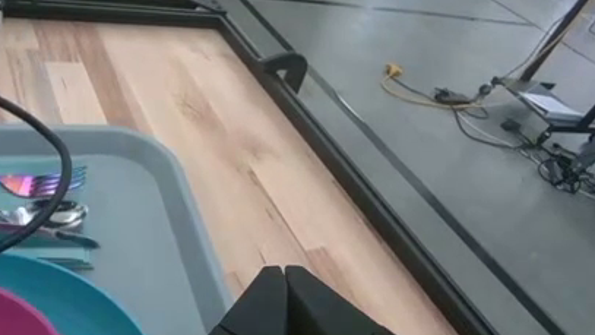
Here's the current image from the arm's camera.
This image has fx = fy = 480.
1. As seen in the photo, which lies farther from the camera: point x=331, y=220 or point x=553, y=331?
Point x=553, y=331
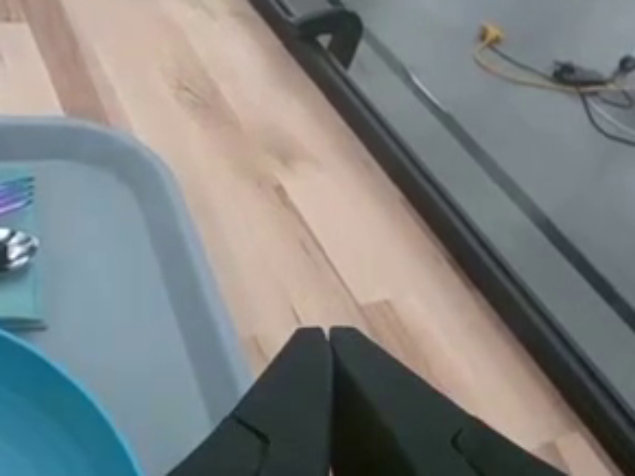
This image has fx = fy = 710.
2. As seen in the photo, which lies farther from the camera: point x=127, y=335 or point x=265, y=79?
Point x=265, y=79
